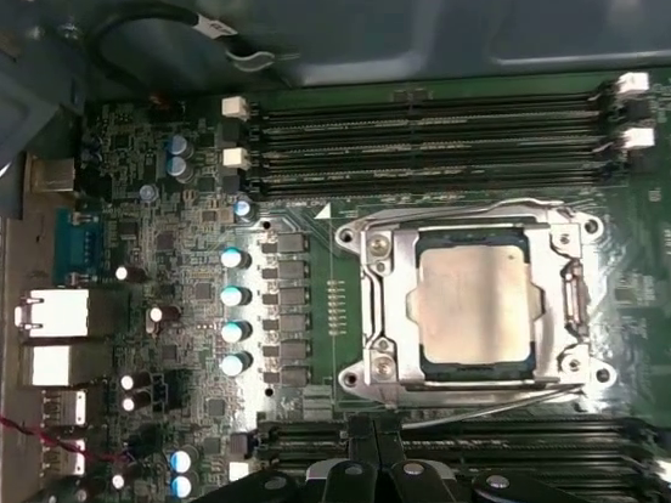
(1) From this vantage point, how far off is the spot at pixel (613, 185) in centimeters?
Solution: 18.4
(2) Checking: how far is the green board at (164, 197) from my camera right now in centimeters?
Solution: 20.1
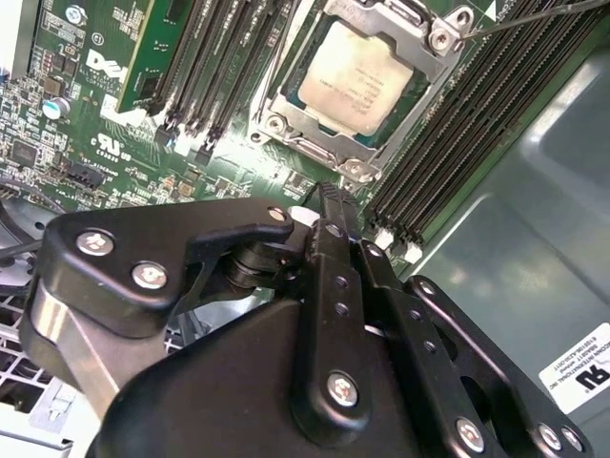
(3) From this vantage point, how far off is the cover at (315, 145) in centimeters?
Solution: 19.2
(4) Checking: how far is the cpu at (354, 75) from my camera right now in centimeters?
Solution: 17.1
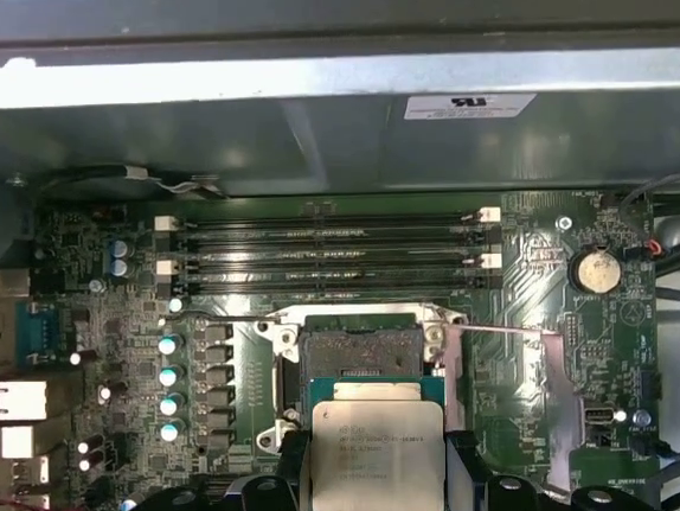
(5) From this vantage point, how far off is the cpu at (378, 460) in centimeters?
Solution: 14.9
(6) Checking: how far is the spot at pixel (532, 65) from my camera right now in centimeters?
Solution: 7.9
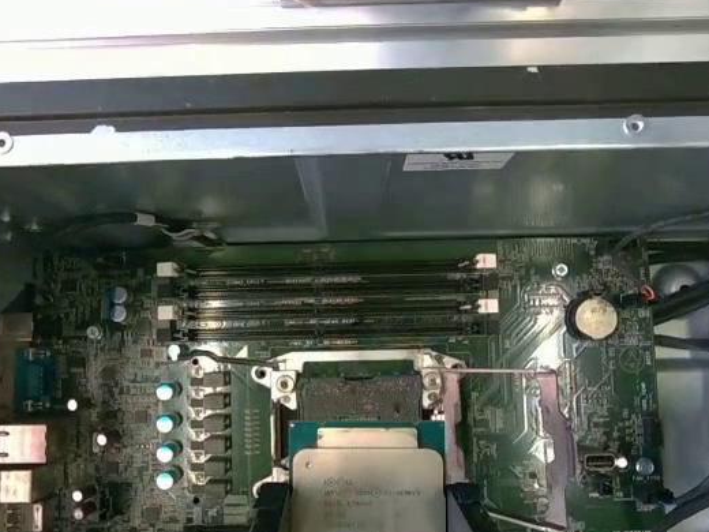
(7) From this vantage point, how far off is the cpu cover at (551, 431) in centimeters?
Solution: 25.7
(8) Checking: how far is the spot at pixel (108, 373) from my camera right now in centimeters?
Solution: 25.6
